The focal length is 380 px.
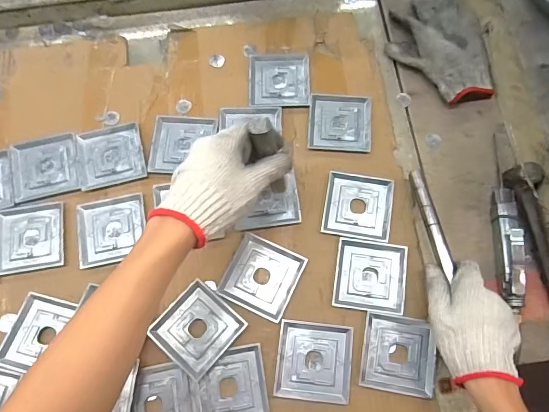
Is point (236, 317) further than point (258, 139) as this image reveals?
Yes

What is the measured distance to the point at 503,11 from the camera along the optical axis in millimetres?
532

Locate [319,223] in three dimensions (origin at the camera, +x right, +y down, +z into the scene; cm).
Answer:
(6.1, 2.4, 50.6)

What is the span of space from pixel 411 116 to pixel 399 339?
32.4cm

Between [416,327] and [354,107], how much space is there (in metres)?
0.320

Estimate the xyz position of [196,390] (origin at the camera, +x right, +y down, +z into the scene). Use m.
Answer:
(-0.093, 0.223, 0.450)

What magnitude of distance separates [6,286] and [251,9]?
1.779 ft

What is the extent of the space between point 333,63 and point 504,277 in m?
0.387

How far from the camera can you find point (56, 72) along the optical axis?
0.614 m

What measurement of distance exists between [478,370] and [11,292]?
0.567 m

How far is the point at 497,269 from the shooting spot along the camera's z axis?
0.473 meters

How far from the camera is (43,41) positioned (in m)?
0.629

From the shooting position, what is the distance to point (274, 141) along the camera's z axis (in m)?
0.418

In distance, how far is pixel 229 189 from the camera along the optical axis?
1.249ft

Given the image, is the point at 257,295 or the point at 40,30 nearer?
the point at 257,295

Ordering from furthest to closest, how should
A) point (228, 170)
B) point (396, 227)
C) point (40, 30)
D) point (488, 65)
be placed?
point (40, 30) → point (488, 65) → point (396, 227) → point (228, 170)

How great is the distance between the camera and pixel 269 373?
0.449m

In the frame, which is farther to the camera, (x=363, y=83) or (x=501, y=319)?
(x=363, y=83)

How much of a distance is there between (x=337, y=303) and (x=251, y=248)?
0.133 m

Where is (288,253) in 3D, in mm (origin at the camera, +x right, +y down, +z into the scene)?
(19, 64, 499)

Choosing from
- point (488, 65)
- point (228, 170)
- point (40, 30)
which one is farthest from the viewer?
point (40, 30)

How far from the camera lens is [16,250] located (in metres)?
0.520

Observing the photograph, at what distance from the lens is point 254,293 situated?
483mm
